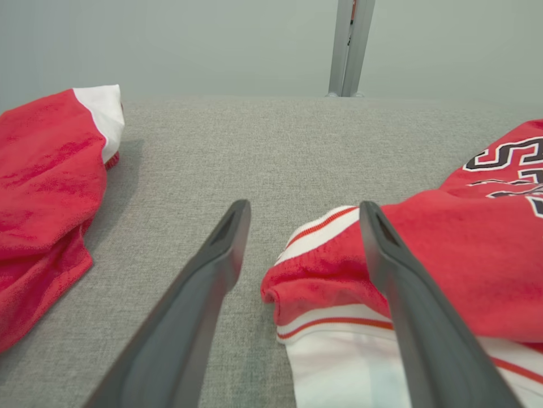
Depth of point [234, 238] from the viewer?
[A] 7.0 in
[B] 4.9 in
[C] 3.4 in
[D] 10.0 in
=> C
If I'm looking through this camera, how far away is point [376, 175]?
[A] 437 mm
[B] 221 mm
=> B
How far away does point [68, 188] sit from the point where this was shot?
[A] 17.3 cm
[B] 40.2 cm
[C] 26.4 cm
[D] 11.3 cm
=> A
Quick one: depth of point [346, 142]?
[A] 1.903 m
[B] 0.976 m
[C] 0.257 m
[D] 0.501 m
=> C
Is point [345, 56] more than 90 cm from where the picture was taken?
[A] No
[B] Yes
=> A
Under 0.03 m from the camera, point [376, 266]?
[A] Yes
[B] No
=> B
